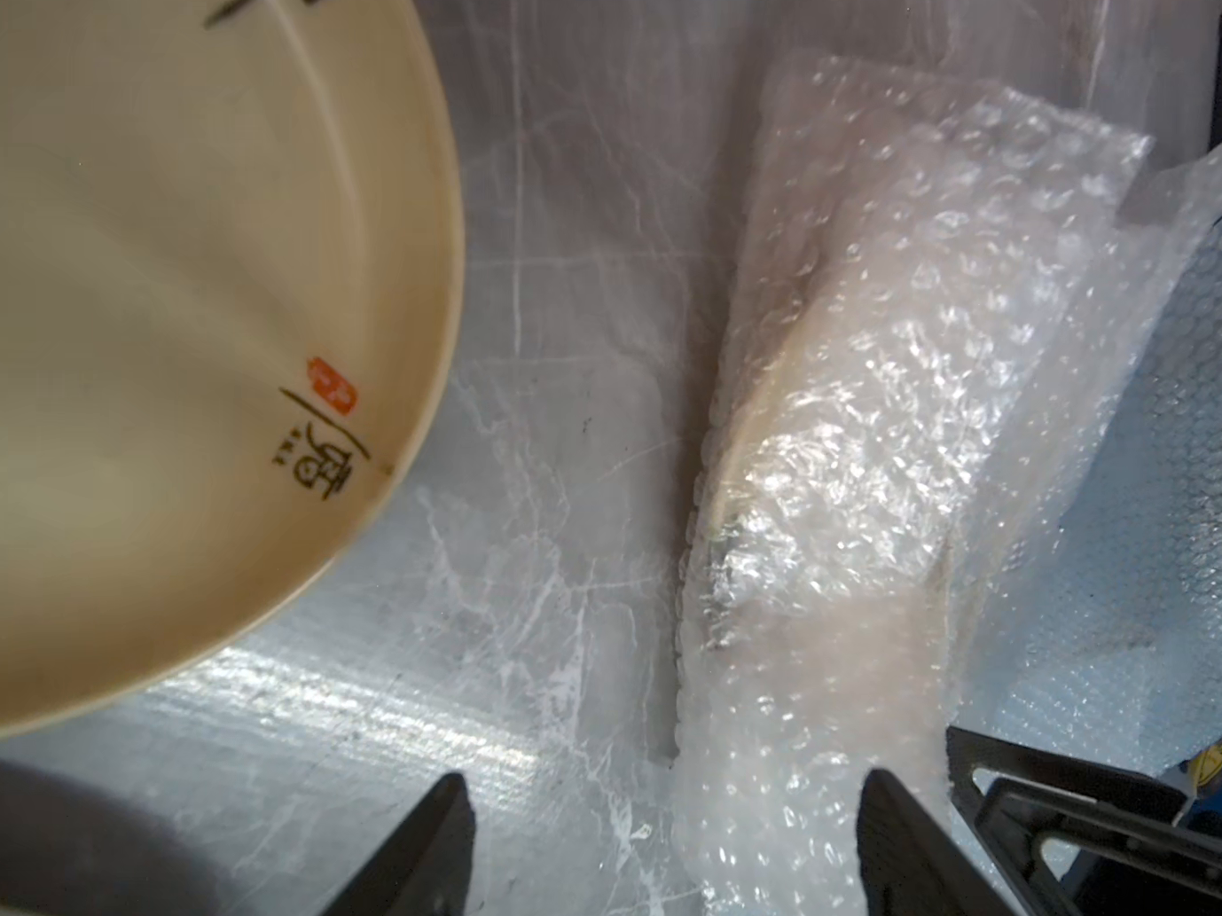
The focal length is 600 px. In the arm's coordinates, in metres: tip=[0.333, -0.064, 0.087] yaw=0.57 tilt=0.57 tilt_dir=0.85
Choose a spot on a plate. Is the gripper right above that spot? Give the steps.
Plate: pixel (153, 230)
Where the gripper would land: (523, 595)
Error right in the picture ≈ -0.057 m
Error up in the picture ≈ 0.082 m
Picture right, in the arm's axes = (cos(yaw), sin(yaw)) = (cos(0.57), sin(0.57)) = (0.842, 0.540)
Picture up, in the arm's axes = (-sin(yaw), cos(yaw)) = (-0.540, 0.842)
Move = error right * picture right + error up * picture up = -0.057 * (0.842, 0.540) + 0.082 * (-0.540, 0.842) = (-0.092, 0.038) m
Goal = tip + move = (0.333, -0.064) + (-0.092, 0.038) = (0.241, -0.026) m
Distance to move = sqrt((-0.092)^2 + 0.038^2) = 0.100 m
Lined up (within 0.02 m)? 0.100 >= 0.02, so no
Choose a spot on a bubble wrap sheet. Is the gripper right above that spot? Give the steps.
Bubble wrap sheet: pixel (946, 274)
Where the gripper would land: (523, 595)
Error right in the picture ≈ 0.098 m
Error up in the picture ≈ 0.074 m
Picture right, in the arm's axes = (cos(yaw), sin(yaw)) = (cos(0.57), sin(0.57)) = (0.842, 0.540)
Picture up, in the arm's axes = (-sin(yaw), cos(yaw)) = (-0.540, 0.842)
Move = error right * picture right + error up * picture up = 0.098 * (0.842, 0.540) + 0.074 * (-0.540, 0.842) = (0.043, 0.115) m
Goal = tip + move = (0.333, -0.064) + (0.043, 0.115) = (0.376, 0.051) m
Distance to move = sqrt(0.043^2 + 0.115^2) = 0.123 m
Lined up (within 0.02 m)? 0.123 >= 0.02, so no
